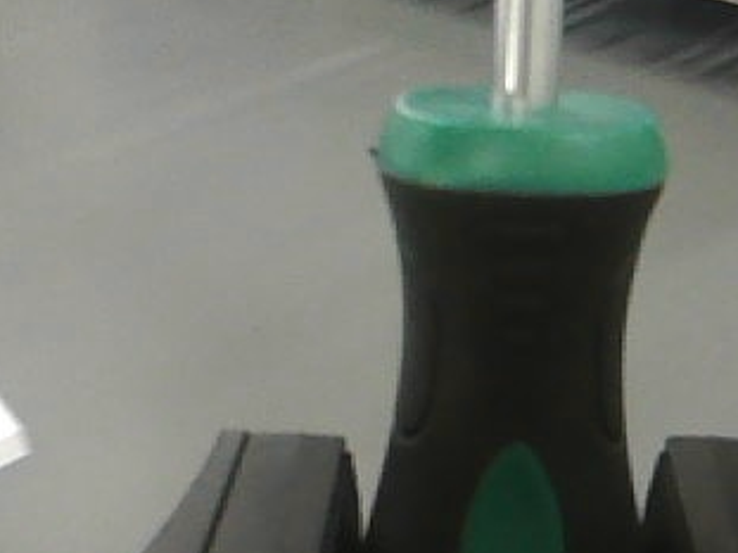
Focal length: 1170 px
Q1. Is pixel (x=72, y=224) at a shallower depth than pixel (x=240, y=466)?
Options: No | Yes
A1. No

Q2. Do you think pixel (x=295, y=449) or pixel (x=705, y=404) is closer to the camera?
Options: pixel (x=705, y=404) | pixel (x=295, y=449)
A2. pixel (x=295, y=449)

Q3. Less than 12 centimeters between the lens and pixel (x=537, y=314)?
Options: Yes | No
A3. Yes

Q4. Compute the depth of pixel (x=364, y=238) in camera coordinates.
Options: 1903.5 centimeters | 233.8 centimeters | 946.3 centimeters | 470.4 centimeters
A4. 233.8 centimeters

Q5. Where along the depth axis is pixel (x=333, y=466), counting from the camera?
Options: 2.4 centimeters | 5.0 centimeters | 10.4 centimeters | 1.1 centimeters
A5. 10.4 centimeters

